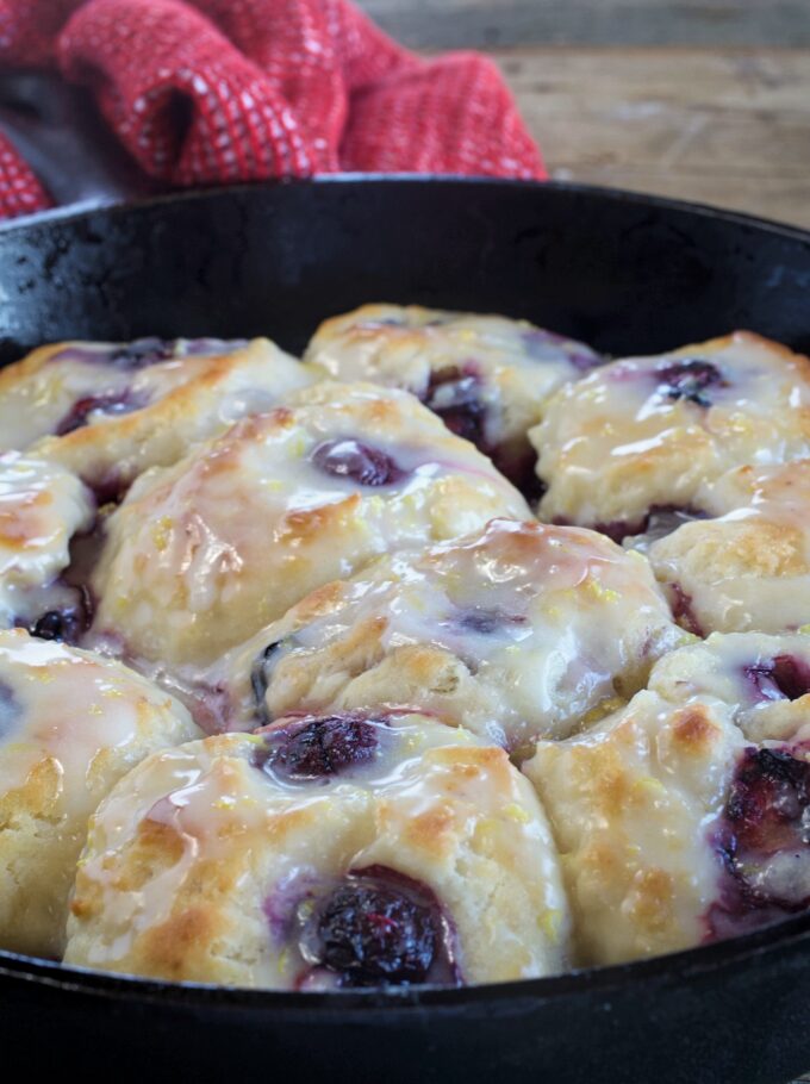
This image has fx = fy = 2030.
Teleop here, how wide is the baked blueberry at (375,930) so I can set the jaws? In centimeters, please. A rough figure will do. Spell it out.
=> Two centimetres
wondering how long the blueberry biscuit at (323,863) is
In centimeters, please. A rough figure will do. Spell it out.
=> Six centimetres
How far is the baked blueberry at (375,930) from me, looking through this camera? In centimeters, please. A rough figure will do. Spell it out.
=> Twenty-seven centimetres
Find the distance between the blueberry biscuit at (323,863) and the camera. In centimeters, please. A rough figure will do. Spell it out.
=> Twenty-eight centimetres
